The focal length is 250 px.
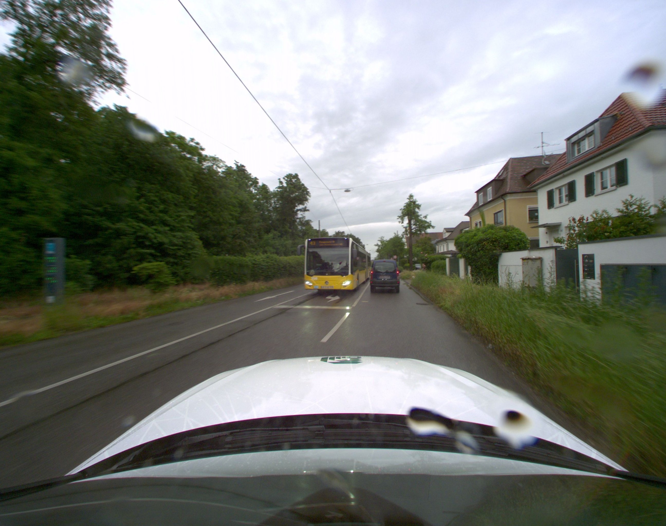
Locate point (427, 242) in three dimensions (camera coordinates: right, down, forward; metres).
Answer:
(25.57, -5.36, 70.51)

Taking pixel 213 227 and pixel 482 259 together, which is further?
pixel 213 227

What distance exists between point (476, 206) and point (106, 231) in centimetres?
3443

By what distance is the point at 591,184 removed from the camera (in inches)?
576

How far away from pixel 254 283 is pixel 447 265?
17074mm

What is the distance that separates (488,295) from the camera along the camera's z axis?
496cm

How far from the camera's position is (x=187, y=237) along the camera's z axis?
1656cm

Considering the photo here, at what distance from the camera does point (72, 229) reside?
12.3m

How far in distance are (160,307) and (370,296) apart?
833cm

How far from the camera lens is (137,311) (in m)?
7.91

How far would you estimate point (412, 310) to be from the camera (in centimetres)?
779

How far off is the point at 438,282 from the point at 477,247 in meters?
4.91

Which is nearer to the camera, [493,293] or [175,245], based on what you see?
[493,293]

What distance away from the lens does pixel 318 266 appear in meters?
14.1

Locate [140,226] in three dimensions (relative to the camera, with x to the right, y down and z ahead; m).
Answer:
(-12.12, -2.12, 15.28)

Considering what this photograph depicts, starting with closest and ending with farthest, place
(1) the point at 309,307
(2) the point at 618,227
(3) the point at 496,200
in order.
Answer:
1. (1) the point at 309,307
2. (2) the point at 618,227
3. (3) the point at 496,200

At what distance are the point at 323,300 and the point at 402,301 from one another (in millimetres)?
3221

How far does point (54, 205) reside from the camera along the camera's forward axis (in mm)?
9911

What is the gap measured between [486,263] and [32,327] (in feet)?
55.6

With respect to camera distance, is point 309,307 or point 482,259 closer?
point 309,307

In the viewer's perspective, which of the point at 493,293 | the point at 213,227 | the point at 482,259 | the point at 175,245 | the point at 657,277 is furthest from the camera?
the point at 213,227

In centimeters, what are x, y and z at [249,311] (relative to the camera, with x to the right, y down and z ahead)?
(-288, 160, 812)

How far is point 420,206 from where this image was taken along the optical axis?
27.4 metres
